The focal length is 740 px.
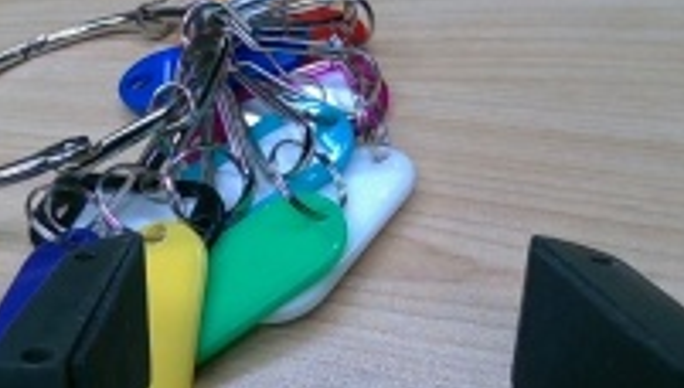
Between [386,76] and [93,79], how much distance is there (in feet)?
0.249

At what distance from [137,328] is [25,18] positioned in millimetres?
159

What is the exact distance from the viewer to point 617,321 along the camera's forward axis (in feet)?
0.252

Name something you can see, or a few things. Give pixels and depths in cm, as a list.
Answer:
- keys [236,148]: 14.8 cm

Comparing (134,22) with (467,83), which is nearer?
(467,83)

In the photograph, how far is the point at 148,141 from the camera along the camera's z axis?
0.481ft

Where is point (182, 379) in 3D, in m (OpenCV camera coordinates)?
(-0.026, 0.030, 0.118)

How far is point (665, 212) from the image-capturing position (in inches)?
5.62

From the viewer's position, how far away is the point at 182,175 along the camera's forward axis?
146 mm

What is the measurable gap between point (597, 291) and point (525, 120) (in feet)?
0.281

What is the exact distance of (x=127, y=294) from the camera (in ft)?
0.287

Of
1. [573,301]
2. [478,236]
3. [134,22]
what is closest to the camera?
[573,301]

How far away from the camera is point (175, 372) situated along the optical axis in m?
0.118

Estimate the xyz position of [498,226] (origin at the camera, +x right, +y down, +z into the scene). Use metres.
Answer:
(0.029, 0.006, 0.144)

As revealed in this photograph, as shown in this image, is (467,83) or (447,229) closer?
(447,229)

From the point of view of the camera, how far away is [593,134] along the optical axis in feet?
0.519

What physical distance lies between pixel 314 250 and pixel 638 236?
2.33 inches

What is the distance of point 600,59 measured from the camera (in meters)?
0.174
